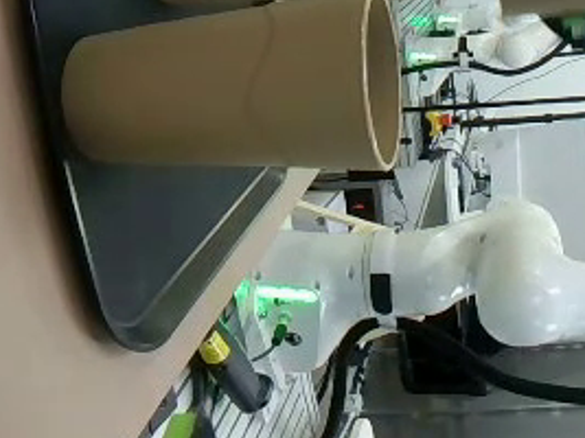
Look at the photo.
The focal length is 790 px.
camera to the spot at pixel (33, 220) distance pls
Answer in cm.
36.5 cm
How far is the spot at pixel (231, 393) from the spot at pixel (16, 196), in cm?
56.9 cm
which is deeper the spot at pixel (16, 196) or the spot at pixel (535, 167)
the spot at pixel (535, 167)
